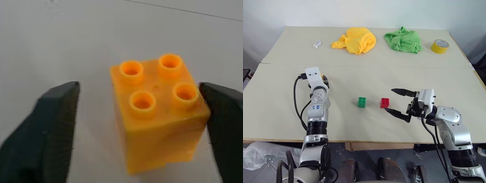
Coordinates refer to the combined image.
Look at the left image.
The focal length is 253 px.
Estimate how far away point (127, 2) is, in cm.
21.8
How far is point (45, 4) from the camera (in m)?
0.221
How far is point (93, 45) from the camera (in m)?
0.177
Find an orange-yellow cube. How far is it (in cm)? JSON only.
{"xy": [158, 111], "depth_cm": 9.2}
